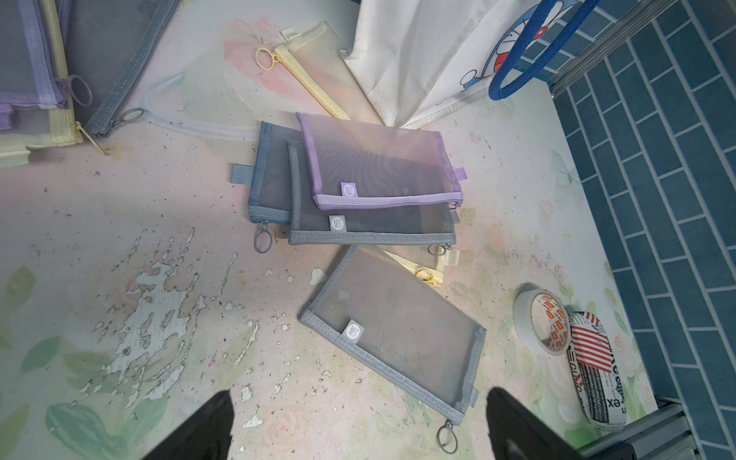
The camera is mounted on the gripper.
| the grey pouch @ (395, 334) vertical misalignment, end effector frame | down by 142 mm |
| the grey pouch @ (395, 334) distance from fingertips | 226 mm |
